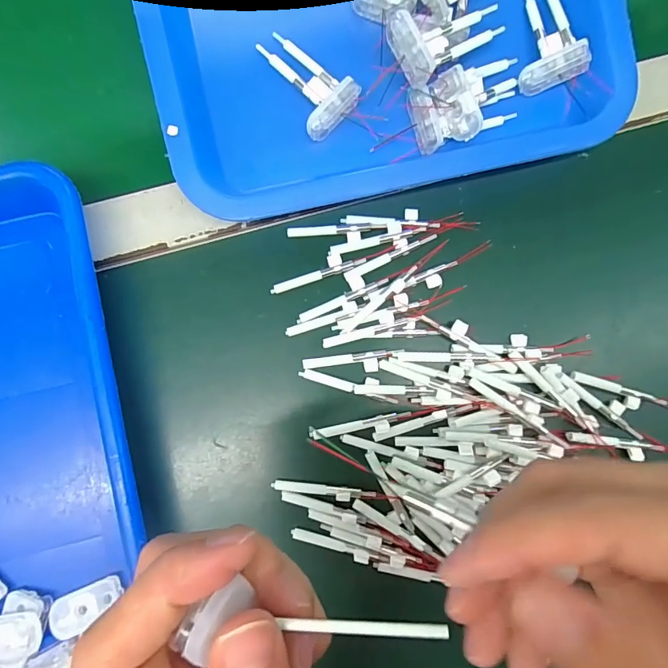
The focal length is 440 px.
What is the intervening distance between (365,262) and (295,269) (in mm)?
43

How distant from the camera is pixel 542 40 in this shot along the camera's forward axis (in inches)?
10.39

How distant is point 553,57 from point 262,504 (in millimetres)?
306

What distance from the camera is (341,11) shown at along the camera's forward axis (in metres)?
0.269

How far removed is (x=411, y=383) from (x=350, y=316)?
5.4cm

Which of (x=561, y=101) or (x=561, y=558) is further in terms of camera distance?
(x=561, y=101)

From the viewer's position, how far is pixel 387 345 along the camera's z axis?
263 millimetres

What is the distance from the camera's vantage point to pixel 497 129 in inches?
10.78

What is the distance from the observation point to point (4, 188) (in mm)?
248

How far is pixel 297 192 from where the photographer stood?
269 millimetres

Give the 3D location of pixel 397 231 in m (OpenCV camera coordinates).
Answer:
(0.038, -0.061, 0.265)

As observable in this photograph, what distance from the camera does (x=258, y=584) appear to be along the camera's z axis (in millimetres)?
124

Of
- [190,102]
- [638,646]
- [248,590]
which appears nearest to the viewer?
[638,646]

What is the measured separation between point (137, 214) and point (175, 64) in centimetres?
8.6

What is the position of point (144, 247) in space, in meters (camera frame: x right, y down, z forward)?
(-0.116, -0.053, 0.272)

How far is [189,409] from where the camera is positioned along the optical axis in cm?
26.1

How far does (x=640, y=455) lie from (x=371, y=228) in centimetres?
20.3

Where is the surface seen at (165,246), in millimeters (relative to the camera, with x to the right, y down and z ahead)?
(-103, -53, 270)

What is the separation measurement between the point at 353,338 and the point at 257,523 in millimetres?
119

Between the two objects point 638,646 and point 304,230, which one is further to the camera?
point 304,230

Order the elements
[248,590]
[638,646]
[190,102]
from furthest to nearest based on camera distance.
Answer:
[190,102], [248,590], [638,646]

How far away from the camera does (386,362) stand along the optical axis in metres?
0.261

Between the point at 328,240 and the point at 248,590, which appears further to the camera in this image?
the point at 328,240
